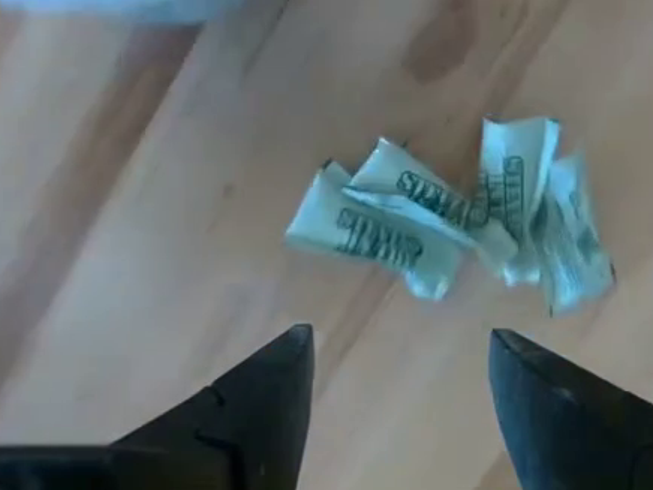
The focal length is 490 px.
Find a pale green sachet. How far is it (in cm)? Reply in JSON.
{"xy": [339, 227], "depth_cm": 17.0}
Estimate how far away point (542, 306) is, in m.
0.194
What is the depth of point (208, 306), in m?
0.175
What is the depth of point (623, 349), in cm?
20.6
